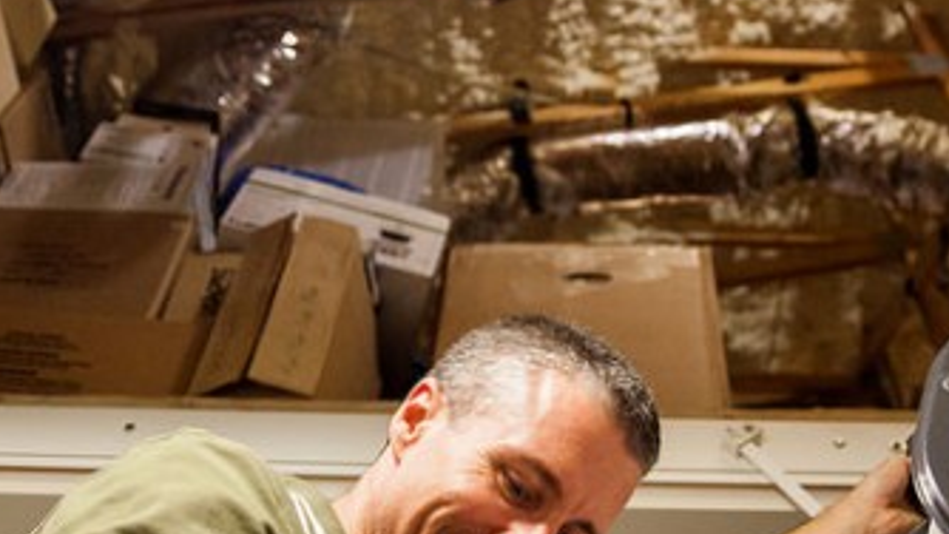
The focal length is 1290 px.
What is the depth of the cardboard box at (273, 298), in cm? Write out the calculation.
Edges: (188, 383), (381, 383)
Actual span ≈ 28.7 cm
Span in pixels = 381 - 188 = 193 px
Depth = focal length · actual span / span in pixels = 1290 · 28.7 / 193 = 191.8 cm
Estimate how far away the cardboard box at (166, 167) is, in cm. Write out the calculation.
Edges: (83, 147), (216, 246)
Actual span ≈ 31.5 cm
Span in pixels = √((216 - 83)² + (246 - 147)²) = 166 px
Depth = focal length · actual span / span in pixels = 1290 · 31.5 / 166 = 244.8 cm
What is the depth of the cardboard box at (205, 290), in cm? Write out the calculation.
Edges: (159, 316), (240, 255)
Actual span ≈ 15.7 cm
Span in pixels = √((240 - 159)² + (316 - 255)²) = 101 px
Depth = focal length · actual span / span in pixels = 1290 · 15.7 / 101 = 200.5 cm
